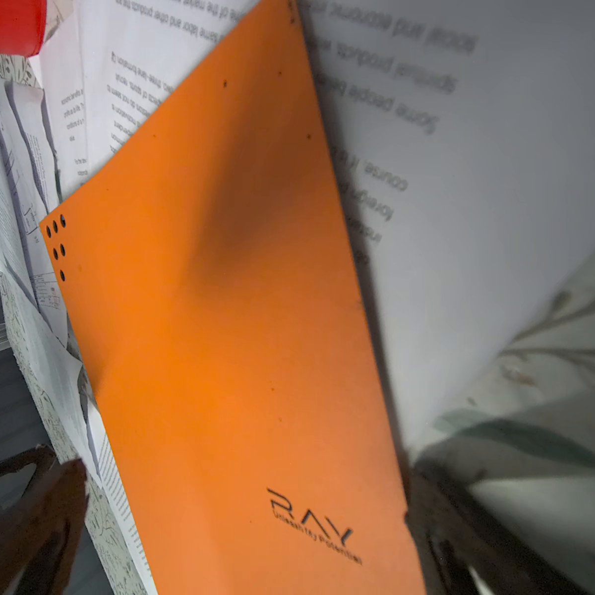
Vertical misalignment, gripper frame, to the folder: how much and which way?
up: 4.5 cm
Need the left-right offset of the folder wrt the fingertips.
left: 1.8 cm
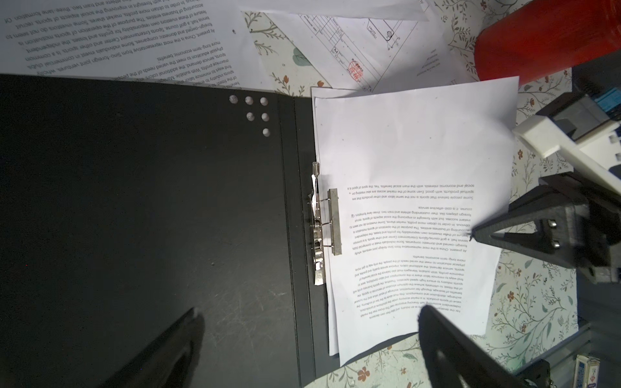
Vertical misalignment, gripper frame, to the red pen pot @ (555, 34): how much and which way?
up: 13.4 cm
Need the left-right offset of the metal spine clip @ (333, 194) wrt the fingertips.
right: 2.7 cm
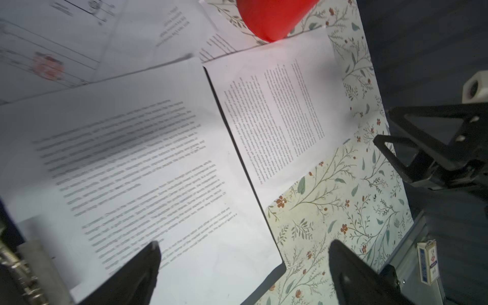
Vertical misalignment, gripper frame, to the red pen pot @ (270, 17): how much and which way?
up: 13.8 cm
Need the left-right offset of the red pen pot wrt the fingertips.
right: 4.0 cm
